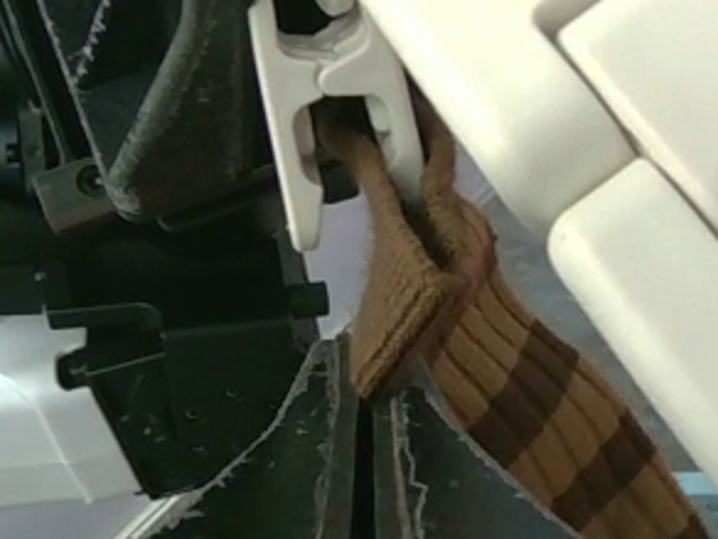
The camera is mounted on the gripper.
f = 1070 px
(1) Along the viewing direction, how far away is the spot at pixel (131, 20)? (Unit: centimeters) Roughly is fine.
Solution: 17cm.
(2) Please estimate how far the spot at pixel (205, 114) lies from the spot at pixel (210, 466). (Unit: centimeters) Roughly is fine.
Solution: 17cm.
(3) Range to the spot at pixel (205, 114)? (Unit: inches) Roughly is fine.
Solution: 6in.
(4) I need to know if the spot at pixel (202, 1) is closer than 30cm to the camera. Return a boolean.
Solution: True
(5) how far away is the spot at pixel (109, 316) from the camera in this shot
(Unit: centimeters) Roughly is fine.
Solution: 29cm.
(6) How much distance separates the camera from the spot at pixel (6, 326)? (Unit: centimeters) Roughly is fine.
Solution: 31cm.
